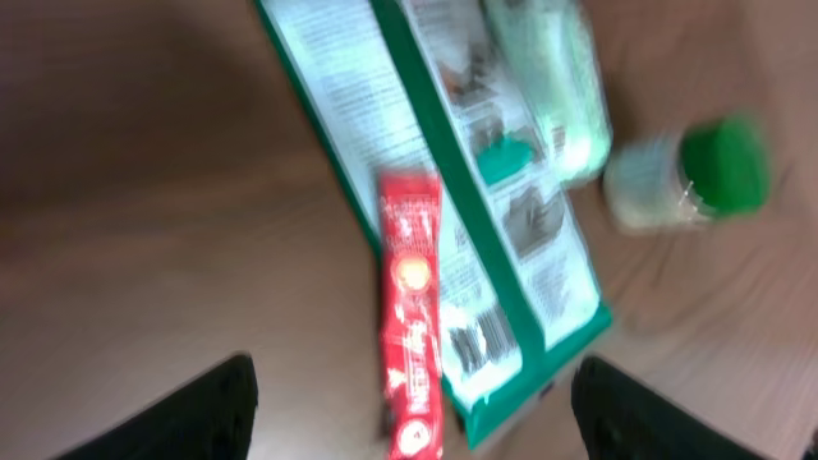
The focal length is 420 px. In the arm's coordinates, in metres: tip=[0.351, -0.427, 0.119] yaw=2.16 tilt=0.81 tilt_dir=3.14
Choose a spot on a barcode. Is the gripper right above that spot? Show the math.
Barcode: at (478, 352)
Going straight down, the gripper lands at: (282, 340)
Offset right in the image ≈ 0.105 m
Offset up in the image ≈ -0.008 m
Image right, in the arm's axes = (cos(yaw), sin(yaw)) = (cos(2.16), sin(2.16)) = (-0.556, 0.831)
Image up, in the arm's axes = (-sin(yaw), cos(yaw)) = (-0.831, -0.556)
Move = offset right * image right + offset up * image up = 0.105 * (-0.556, 0.831) + (-0.008) * (-0.831, -0.556) = (-0.052, 0.092) m
New position = tip + move = (0.351, -0.427) + (-0.052, 0.092) = (0.299, -0.335) m
Length of the move = sqrt((-0.052)^2 + 0.092^2) = 0.106 m
Lined up (within 0.02 m)? 0.106 >= 0.02, so no
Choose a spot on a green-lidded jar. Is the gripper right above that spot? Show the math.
Green-lidded jar: at (688, 178)
Going straight down, the gripper lands at: (282, 340)
Offset right in the image ≈ 0.233 m
Offset up in the image ≈ 0.100 m
Image right, in the arm's axes = (cos(yaw), sin(yaw)) = (cos(2.16), sin(2.16)) = (-0.556, 0.831)
Image up, in the arm's axes = (-sin(yaw), cos(yaw)) = (-0.831, -0.556)
Move = offset right * image right + offset up * image up = 0.233 * (-0.556, 0.831) + 0.100 * (-0.831, -0.556) = (-0.213, 0.138) m
New position = tip + move = (0.351, -0.427) + (-0.213, 0.138) = (0.138, -0.289) m
Length of the move = sqrt((-0.213)^2 + 0.138^2) = 0.254 m
Lined up (within 0.02 m)? 0.254 >= 0.02, so no
